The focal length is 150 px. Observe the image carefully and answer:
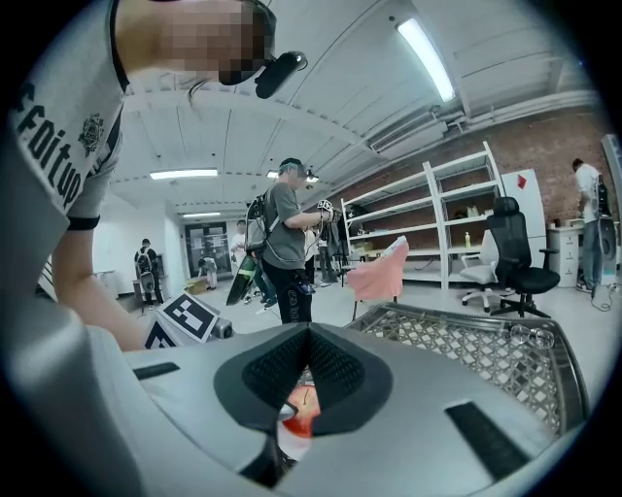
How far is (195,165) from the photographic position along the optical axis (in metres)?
2.15

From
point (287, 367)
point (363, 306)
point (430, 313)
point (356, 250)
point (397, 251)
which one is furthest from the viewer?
point (356, 250)

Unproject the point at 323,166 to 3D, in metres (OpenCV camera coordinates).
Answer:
(0.283, -1.834, 3.057)

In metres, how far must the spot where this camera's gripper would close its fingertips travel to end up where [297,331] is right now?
0.01

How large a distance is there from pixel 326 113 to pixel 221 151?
179.8 centimetres

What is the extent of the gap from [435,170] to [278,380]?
8.527 feet

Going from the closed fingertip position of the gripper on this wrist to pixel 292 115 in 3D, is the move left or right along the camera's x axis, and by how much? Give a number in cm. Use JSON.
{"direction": "left", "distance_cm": 23.0}

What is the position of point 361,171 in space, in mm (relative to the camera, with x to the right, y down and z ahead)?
(1244, -1895, 3294)

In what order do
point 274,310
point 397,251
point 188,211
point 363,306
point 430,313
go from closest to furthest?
point 430,313, point 397,251, point 363,306, point 274,310, point 188,211

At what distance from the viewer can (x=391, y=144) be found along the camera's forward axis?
200.3 cm

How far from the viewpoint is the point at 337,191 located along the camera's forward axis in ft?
12.87

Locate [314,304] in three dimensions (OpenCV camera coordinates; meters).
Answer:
(0.062, 0.895, 2.259)

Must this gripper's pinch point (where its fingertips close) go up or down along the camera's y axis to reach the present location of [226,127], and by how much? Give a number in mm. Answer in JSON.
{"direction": "up", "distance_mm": 1737}

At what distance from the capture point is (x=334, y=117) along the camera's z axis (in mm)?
1714

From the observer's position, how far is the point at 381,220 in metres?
2.87

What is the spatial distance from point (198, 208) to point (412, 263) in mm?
5672

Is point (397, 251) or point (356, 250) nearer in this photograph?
point (397, 251)

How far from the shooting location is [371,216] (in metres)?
2.68

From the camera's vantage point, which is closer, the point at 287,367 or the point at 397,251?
the point at 287,367

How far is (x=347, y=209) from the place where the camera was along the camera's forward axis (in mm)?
3137

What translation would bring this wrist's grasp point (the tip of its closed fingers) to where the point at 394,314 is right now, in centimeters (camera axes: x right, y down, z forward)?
(29.3, 17.3, 33.6)

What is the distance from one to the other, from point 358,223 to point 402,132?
1.89 m

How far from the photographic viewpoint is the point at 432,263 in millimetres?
2135

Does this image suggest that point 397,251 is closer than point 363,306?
Yes

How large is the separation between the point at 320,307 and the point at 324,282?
1162 millimetres

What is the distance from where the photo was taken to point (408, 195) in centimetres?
235.9

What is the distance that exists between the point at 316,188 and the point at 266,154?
6.387 feet
